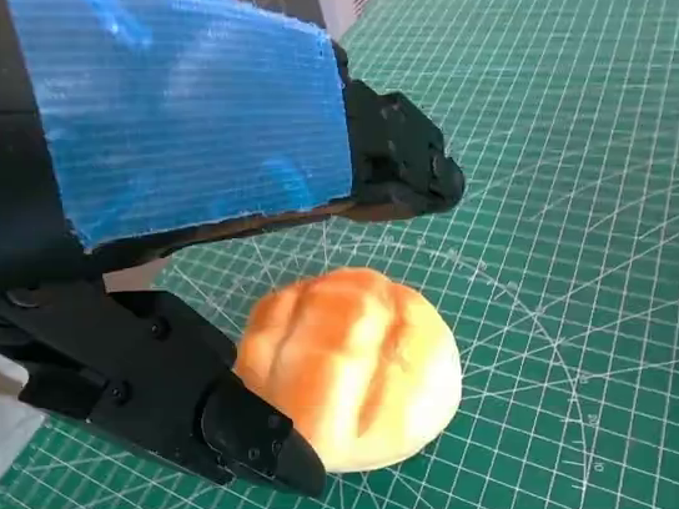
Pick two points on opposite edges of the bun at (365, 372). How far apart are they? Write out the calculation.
True span ≈ 7.1 cm
Edges: (285, 287), (429, 440)
Span in the image = √((429 - 285)² + (440 - 287)²) = 210 px
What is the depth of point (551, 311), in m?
0.192
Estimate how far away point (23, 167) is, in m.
0.050
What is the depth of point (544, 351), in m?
0.183
